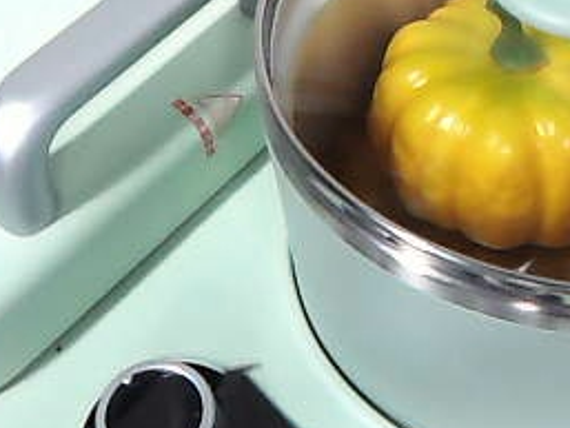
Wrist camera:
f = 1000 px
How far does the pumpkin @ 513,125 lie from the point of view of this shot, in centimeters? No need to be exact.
About 28 centimeters
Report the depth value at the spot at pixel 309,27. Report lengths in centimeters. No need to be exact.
About 27 centimeters
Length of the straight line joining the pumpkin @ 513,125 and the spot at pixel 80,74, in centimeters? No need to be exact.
About 12 centimeters
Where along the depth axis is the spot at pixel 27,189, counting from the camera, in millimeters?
About 277 millimeters
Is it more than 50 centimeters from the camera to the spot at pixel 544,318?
No
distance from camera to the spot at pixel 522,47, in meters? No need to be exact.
About 0.28 meters
